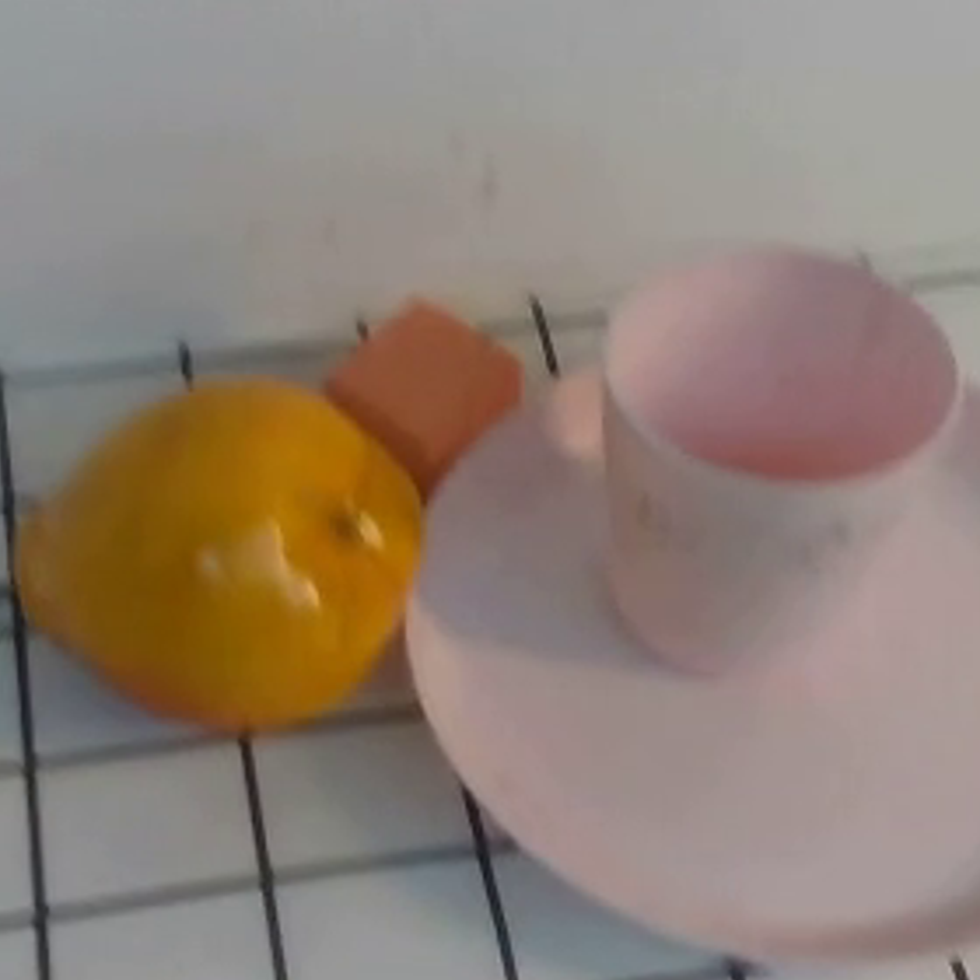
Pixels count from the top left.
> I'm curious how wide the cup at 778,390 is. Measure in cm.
7.2 cm
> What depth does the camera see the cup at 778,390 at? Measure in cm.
51.0 cm
